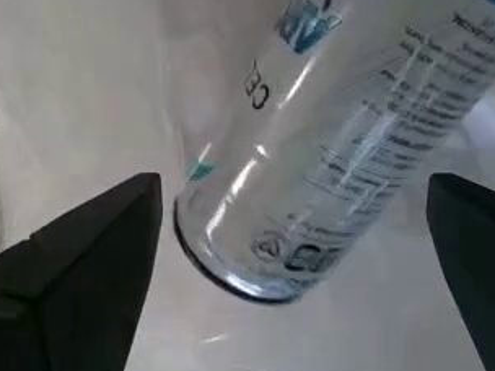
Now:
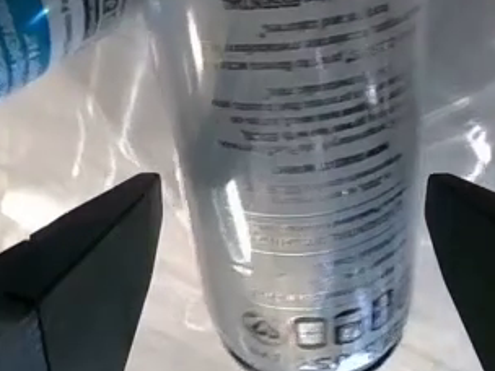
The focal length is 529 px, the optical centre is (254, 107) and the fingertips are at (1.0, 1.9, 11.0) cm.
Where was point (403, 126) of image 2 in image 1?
[444, 138]
